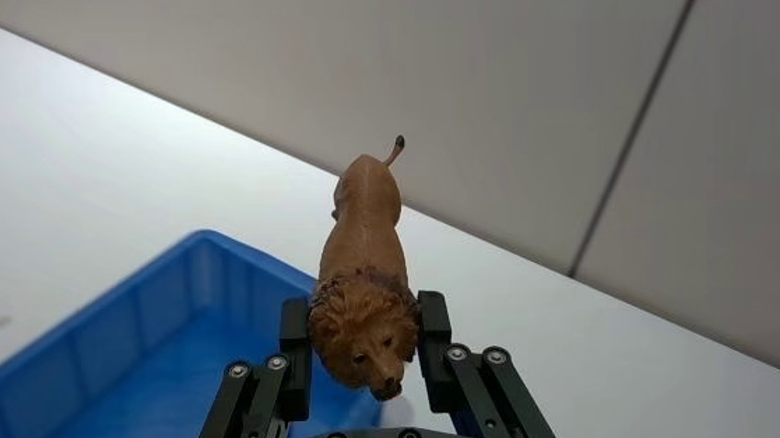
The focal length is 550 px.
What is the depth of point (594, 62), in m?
0.43
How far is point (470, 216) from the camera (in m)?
0.55
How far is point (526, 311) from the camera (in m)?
0.47
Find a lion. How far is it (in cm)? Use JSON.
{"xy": [369, 255], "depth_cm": 16.3}
